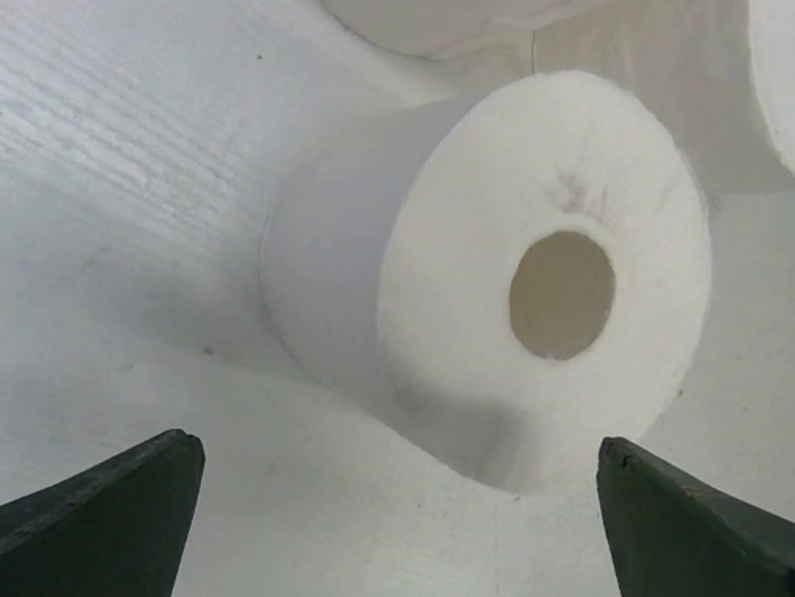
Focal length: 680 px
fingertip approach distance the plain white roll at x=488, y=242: 0.048 meters
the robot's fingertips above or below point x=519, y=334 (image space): Below
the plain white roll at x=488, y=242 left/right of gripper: Right
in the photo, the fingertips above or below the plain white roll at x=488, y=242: Below
